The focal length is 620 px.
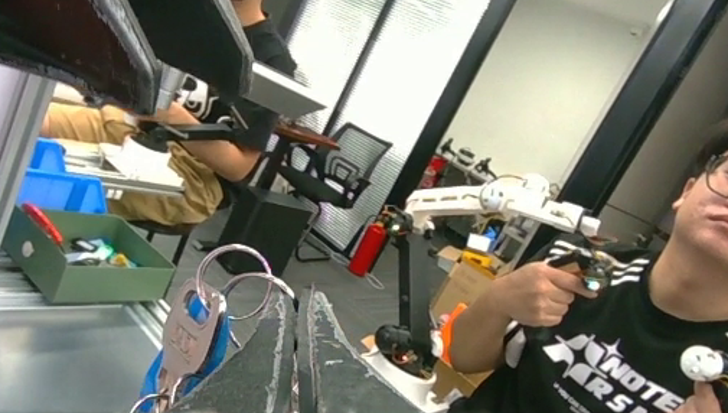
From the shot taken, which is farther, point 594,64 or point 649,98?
point 594,64

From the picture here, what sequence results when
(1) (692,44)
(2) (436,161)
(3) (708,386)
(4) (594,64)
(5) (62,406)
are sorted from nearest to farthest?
(5) (62,406), (3) (708,386), (1) (692,44), (4) (594,64), (2) (436,161)

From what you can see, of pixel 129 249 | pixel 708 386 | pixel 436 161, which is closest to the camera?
pixel 708 386

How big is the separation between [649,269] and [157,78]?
90.0cm

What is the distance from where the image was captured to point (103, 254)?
38.03 inches

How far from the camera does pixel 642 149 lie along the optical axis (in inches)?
146.74

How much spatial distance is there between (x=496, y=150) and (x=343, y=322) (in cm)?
163.6

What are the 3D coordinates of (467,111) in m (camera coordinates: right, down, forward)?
(0.696, -0.646, 4.382)

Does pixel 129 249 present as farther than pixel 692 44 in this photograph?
No

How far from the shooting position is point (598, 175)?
371.7 cm

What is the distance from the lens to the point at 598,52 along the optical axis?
13.310ft

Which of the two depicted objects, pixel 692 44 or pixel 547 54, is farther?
pixel 547 54

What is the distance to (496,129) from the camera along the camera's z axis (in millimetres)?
4300

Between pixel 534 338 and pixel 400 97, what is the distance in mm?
3688

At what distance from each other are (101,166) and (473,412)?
960mm

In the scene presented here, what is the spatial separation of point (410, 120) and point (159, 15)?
4.337 metres

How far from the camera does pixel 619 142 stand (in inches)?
144.53

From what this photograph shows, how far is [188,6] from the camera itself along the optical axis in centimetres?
17.8

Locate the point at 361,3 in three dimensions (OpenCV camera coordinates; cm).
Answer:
(-3.7, -152.4, 474.9)

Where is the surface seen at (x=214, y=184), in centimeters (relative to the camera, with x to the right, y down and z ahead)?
(-40.7, -6.0, 165.0)

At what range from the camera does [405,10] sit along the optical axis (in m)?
4.579

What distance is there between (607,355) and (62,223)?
33.39 inches

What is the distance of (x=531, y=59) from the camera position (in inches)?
166.51
